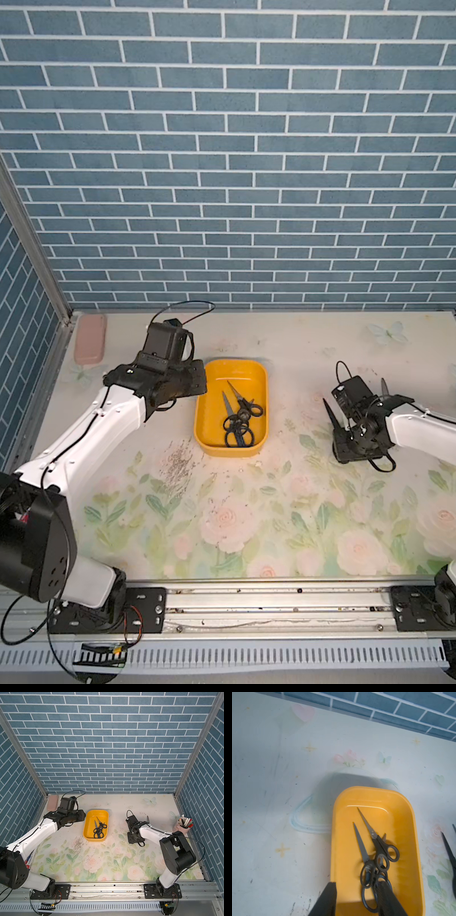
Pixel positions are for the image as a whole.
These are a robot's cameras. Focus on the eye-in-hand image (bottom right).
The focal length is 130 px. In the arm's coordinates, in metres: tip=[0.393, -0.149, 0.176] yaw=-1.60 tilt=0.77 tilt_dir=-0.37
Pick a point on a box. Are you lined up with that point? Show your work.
Box: at (375, 794)
Going straight down, the gripper lands at: (331, 858)
Offset right in the image ≈ 0.077 m
Offset up in the image ≈ 0.116 m
Image right, in the arm's axes = (cos(yaw), sin(yaw)) = (cos(-1.60), sin(-1.60)) = (-0.029, -1.000)
Image up, in the arm's axes = (-sin(yaw), cos(yaw)) = (1.000, -0.029)
Move = offset right × image right + offset up × image up = 0.077 × (-0.029, -1.000) + 0.116 × (1.000, -0.029) = (0.114, -0.080) m
Goal = tip + move = (0.393, -0.149) + (0.114, -0.080) = (0.507, -0.229) m
Length of the move = √(0.114² + (-0.080)²) = 0.139 m
Lined up (within 0.02 m)? 0.139 ≥ 0.02, so no
